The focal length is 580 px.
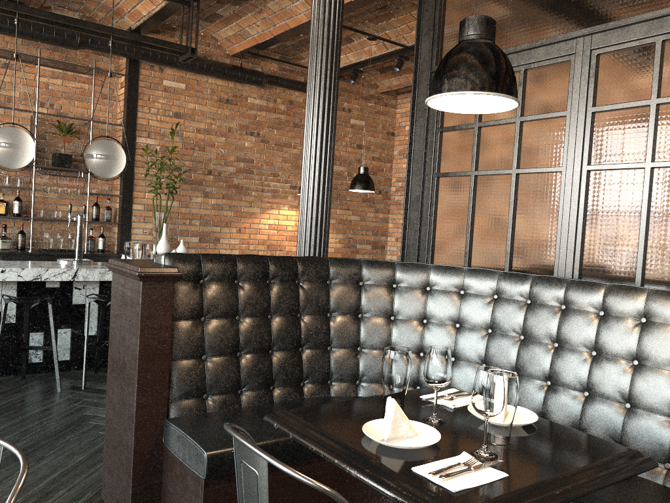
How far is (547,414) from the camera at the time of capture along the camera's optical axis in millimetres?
2560

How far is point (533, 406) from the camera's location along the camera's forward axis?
262 centimetres

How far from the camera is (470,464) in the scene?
60.6 inches

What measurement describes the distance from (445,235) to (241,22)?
13.7 ft

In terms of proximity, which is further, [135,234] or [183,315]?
[135,234]

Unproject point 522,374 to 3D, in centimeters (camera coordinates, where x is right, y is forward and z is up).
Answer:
(88, 271, -57)

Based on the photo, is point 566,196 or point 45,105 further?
point 45,105

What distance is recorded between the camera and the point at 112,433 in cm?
267

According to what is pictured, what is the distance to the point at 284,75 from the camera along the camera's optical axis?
7.95 metres

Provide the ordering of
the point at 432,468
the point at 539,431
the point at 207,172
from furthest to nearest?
1. the point at 207,172
2. the point at 539,431
3. the point at 432,468

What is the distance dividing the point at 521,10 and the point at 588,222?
1.33 metres

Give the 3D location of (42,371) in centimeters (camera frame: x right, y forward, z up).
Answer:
(-244, 484, -100)

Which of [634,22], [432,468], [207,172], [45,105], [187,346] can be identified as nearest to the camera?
[432,468]

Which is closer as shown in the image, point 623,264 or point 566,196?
point 623,264

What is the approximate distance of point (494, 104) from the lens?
1.91 metres

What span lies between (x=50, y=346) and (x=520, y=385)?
3.89m

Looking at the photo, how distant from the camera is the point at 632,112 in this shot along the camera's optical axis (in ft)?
9.40

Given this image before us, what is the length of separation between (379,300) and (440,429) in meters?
1.33

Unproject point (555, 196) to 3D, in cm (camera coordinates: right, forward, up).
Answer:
(121, 319, 30)

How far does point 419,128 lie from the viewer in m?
4.06

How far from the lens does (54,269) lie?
4.63 meters

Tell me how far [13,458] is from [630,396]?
3.10 m

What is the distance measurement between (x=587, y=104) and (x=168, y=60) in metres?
5.15
